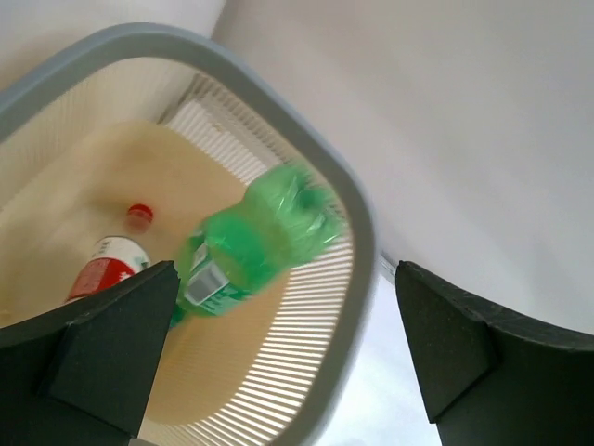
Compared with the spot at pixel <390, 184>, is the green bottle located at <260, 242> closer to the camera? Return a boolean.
True
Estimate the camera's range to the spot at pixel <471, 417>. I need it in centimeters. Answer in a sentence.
The spot at pixel <471, 417> has a depth from the camera of 8.5cm.
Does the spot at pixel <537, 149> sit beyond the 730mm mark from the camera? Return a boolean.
False
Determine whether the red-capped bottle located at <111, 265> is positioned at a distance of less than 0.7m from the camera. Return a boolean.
True
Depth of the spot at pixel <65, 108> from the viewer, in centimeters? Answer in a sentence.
The distance between the lens and the spot at pixel <65, 108> is 22.6cm.
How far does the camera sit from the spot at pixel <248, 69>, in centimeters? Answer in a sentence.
The distance from the camera to the spot at pixel <248, 69> is 27.8cm.
